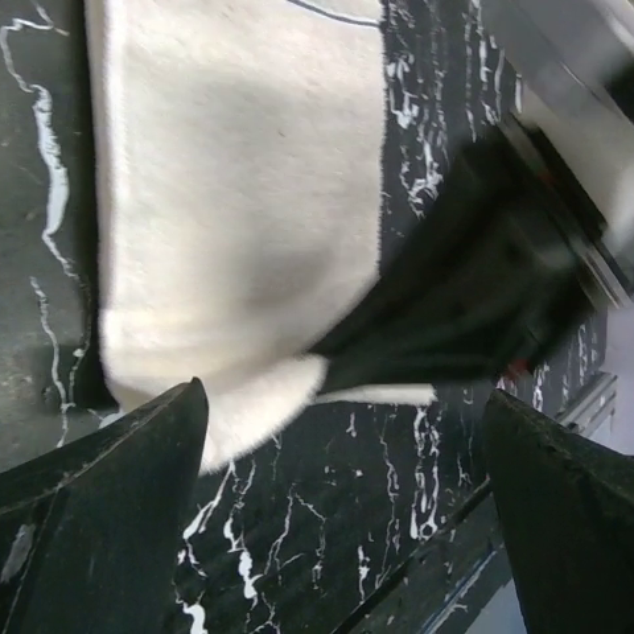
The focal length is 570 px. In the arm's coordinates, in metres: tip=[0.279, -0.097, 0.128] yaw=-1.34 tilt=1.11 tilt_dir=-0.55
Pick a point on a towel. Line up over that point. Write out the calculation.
Towel: at (239, 82)
Going straight down, the gripper lands at: (114, 343)
Offset right in the picture ≈ 0.058 m
Offset up in the picture ≈ 0.100 m
Picture right, in the arm's axes = (cos(yaw), sin(yaw)) = (cos(-1.34), sin(-1.34)) = (0.229, -0.973)
Picture up, in the arm's axes = (-sin(yaw), cos(yaw)) = (0.973, 0.229)
Move = offset right × picture right + offset up × picture up = 0.058 × (0.229, -0.973) + 0.100 × (0.973, 0.229) = (0.111, -0.034) m
Goal = tip + move = (0.279, -0.097) + (0.111, -0.034) = (0.390, -0.131) m
Distance to move = √(0.111² + (-0.034)²) = 0.116 m
Lined up already (within 0.02 m)? 0.116 ≥ 0.02, so no
